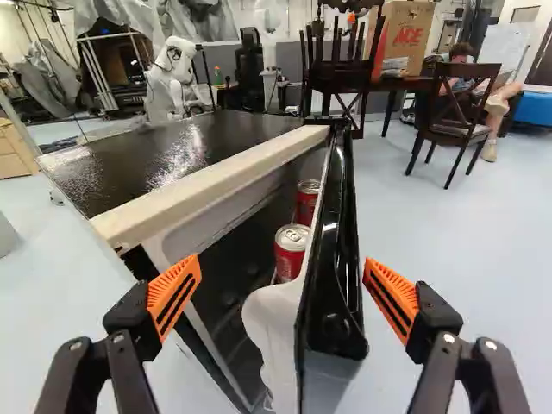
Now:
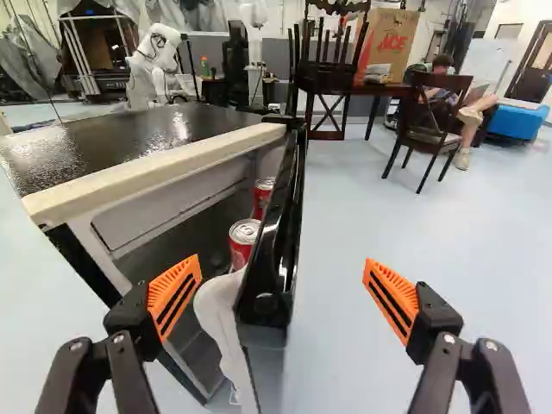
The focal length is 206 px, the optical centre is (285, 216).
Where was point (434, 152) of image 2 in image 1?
[462, 145]
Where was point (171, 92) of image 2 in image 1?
[187, 103]
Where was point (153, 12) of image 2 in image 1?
[166, 26]
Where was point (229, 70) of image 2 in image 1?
[243, 77]
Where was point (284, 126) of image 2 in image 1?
[327, 127]
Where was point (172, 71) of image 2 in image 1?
[187, 82]
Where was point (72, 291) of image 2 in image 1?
[108, 301]
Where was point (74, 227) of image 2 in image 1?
[147, 247]
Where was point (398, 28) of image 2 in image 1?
[413, 20]
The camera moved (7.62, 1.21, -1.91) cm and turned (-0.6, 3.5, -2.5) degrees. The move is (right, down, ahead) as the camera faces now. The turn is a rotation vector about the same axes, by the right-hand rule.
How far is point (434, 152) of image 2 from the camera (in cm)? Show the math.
Same point in image 1: (462, 145)
Lens distortion: small
With the camera's turn undone = (462, 145) rotated by (0.6, -3.5, 2.5) degrees = (445, 153)
Parallax in x = 445 - 434 = 11 px
Pixels from centre = 445 - 285 = 160 px
Depth = (focal length * move right - pixels from centre * move ahead) / parallax = (206 * 7.62 - 160 * (-1.91)) / 11 = (1569.72 - (-305.6)) / 11 = 1875.32 / 11 = 170.5 cm
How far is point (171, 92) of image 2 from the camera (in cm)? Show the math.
Same point in image 1: (187, 103)
Lens distortion: small
With the camera's turn undone = (187, 103) rotated by (0.6, -3.5, 2.5) degrees = (176, 92)
Parallax in x = 176 - 171 = 5 px, too small to triangulate
Depth by eye: about 222.0 cm
